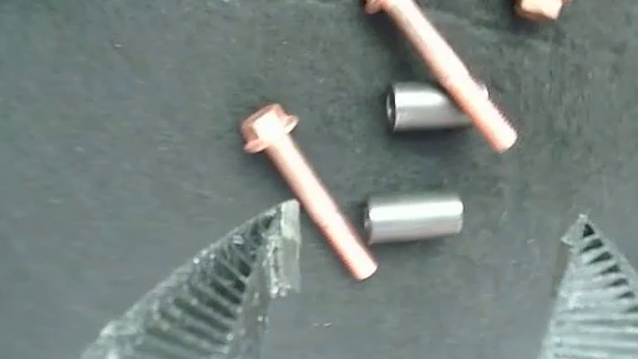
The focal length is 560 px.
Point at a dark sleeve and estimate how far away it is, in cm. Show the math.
Location: (414, 218)
Edges: (364, 221), (462, 212)
Span in pixels = √((462 - 364)² + (221 - 212)²) = 98 px
Real span ≈ 3.6 cm
Distance from the camera = focal length · real span / span in pixels = 560 · 3.6 / 98 = 20.6 cm
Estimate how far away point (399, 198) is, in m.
0.209
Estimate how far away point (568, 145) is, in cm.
21.8
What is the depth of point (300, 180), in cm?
19.9
